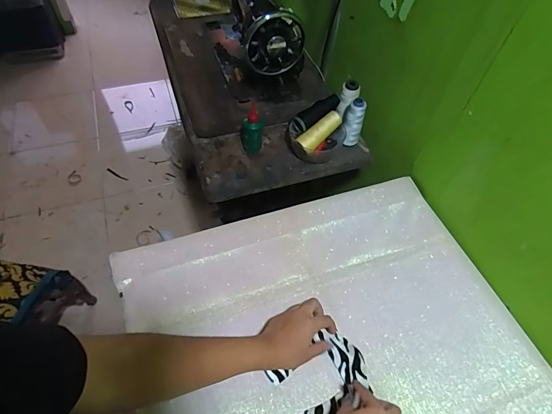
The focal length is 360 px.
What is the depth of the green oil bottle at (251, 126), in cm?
79.3
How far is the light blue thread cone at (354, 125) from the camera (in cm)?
80.9
